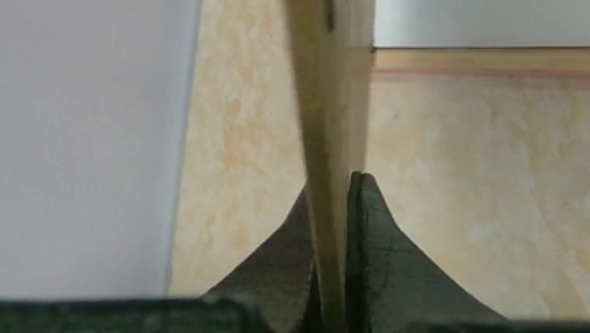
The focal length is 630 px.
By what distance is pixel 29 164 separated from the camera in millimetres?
661

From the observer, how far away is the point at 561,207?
42.3 centimetres

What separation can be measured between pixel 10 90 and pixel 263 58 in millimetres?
254

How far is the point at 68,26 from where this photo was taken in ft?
2.218

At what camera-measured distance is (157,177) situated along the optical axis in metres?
0.760

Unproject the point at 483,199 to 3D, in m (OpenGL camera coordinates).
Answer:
(0.143, -0.024, -0.467)

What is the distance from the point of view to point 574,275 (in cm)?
41.4

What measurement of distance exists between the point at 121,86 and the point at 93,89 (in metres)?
0.032

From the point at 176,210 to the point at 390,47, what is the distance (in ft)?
1.134

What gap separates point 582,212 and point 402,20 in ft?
0.729

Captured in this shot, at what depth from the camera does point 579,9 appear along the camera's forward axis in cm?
42.0

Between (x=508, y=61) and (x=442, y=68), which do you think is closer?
(x=508, y=61)

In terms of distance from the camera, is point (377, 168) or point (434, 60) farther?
point (377, 168)

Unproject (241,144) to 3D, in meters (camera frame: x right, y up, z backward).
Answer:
(-0.056, 0.025, -0.676)

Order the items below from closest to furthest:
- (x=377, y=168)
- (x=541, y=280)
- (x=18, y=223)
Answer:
(x=541, y=280) < (x=377, y=168) < (x=18, y=223)

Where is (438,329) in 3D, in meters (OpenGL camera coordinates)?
(0.008, -0.009, -0.033)

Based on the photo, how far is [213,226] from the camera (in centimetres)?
69.6

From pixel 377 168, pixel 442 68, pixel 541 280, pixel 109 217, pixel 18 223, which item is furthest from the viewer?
pixel 109 217

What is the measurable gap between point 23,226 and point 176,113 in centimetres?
20.9

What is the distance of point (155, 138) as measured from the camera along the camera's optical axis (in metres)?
0.755

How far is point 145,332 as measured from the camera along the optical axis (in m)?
0.035

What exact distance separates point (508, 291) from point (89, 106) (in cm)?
47.8

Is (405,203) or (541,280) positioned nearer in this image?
(541,280)
